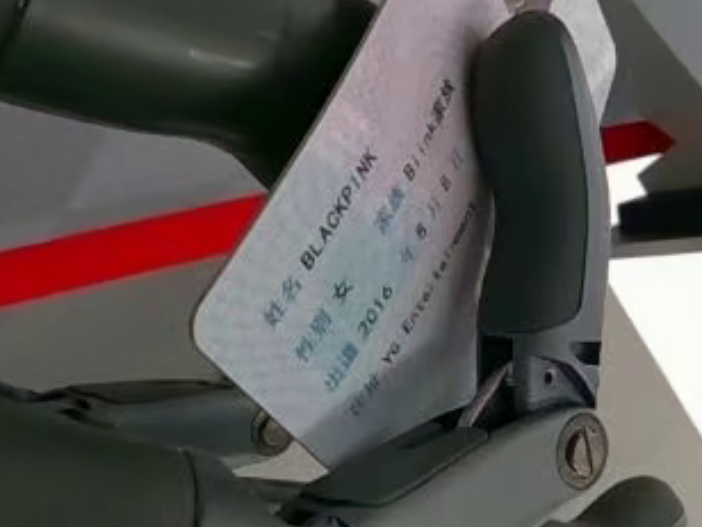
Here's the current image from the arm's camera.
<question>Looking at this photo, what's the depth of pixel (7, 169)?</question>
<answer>about 229 centimetres</answer>
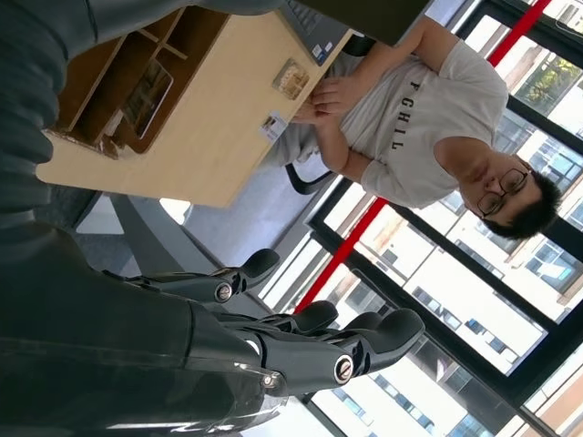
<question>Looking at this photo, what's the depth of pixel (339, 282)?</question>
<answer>about 412 centimetres</answer>
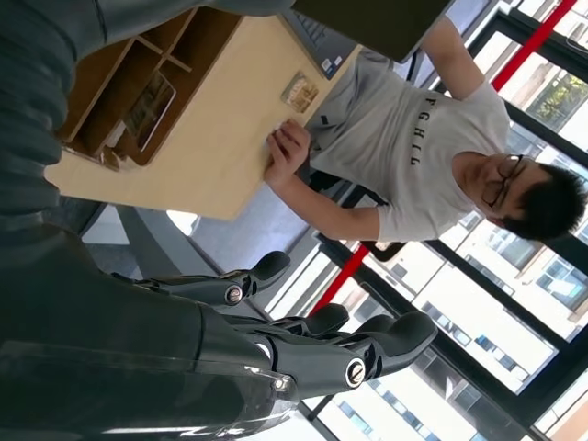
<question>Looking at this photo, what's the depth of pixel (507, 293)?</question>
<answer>about 339 centimetres</answer>
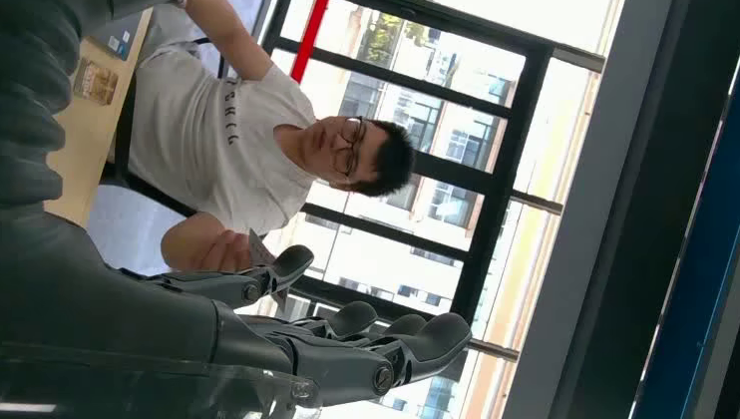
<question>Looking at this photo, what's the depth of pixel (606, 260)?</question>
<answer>about 313 centimetres</answer>
